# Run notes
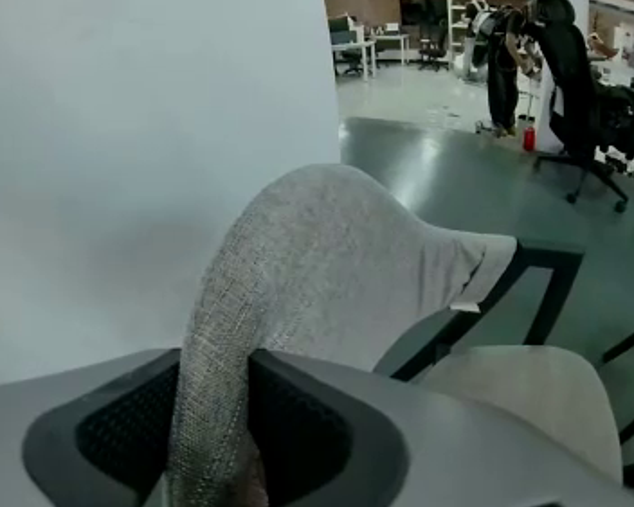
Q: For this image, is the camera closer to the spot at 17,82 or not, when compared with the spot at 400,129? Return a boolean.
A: True
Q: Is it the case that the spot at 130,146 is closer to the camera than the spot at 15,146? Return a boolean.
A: False
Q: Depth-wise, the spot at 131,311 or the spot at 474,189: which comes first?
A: spot at 131,311
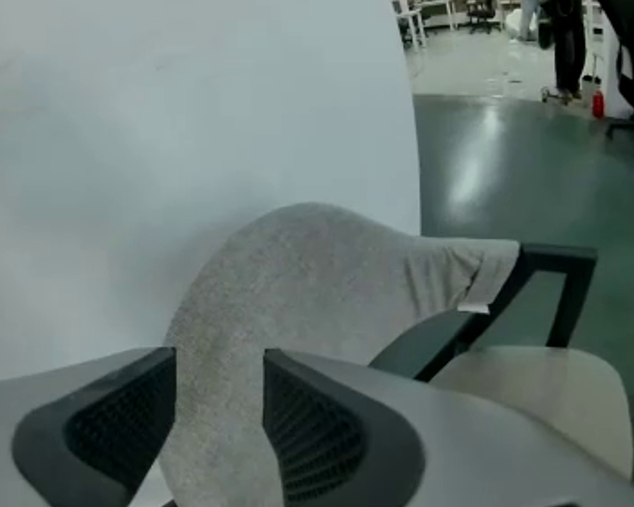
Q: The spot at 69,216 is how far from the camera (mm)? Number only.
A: 207
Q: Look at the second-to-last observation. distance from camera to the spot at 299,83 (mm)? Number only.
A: 559
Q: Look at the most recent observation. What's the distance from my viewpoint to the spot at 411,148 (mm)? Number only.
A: 756
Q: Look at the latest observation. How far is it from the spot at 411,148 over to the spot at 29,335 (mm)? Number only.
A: 910
